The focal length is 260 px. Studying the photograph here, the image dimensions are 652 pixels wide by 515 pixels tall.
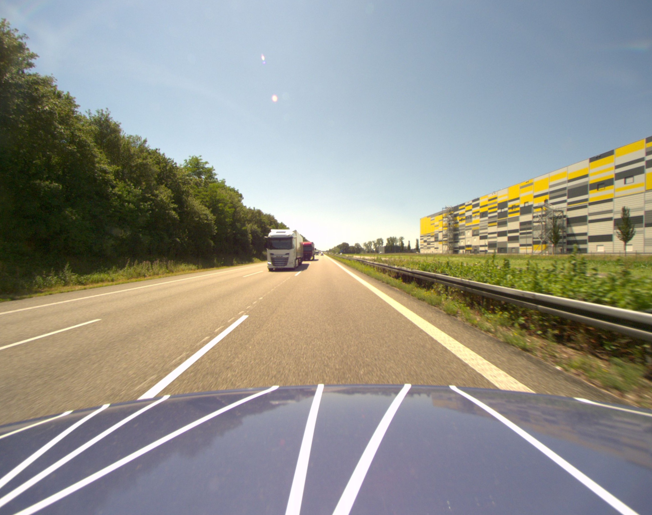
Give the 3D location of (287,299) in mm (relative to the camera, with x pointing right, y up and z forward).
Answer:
(-1373, -1500, 9116)

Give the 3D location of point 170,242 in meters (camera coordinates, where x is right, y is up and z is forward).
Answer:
(-17.82, 1.68, 28.98)

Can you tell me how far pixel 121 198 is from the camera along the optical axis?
2238 cm

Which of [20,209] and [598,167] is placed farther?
[598,167]

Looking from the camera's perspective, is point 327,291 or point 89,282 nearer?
point 327,291

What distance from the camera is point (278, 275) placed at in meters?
19.6

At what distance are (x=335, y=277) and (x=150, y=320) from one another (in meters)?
11.1

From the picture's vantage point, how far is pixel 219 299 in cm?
968

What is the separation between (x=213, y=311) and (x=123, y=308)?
338 centimetres

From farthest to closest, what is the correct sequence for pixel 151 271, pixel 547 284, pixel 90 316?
pixel 151 271
pixel 90 316
pixel 547 284

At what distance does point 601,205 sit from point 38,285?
10988 centimetres

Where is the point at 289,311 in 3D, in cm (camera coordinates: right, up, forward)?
(-106, -154, 738)

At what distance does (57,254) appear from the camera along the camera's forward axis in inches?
668

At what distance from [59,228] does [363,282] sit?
20.0m

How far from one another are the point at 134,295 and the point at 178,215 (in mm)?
23814

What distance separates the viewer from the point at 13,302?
33.5 feet

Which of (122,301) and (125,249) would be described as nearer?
(122,301)

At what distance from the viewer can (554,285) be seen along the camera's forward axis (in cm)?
478

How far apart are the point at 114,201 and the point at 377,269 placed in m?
22.9

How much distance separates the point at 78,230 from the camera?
1839 centimetres

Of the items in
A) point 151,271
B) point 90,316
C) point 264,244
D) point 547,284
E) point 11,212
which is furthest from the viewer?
point 264,244

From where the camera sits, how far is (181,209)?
103ft

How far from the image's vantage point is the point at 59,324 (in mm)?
6596
